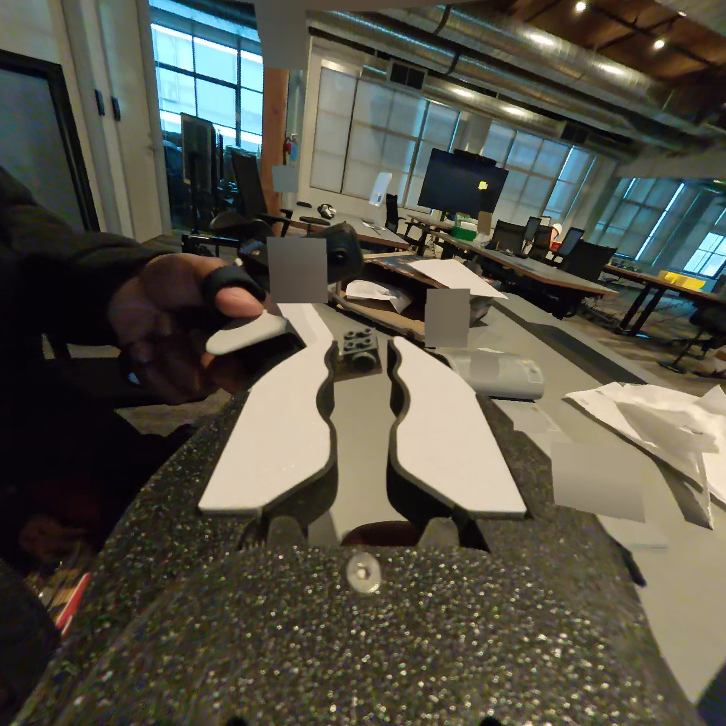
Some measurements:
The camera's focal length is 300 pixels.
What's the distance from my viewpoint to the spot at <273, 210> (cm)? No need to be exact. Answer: 279 cm.
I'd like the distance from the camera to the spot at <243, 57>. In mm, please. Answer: 4989 mm.
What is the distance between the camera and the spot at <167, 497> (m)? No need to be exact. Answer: 0.06 m.
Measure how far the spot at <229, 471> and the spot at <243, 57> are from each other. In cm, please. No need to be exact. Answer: 729 cm.
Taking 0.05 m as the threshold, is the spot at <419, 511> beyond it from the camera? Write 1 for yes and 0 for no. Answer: 1
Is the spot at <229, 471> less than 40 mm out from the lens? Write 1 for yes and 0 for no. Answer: 0
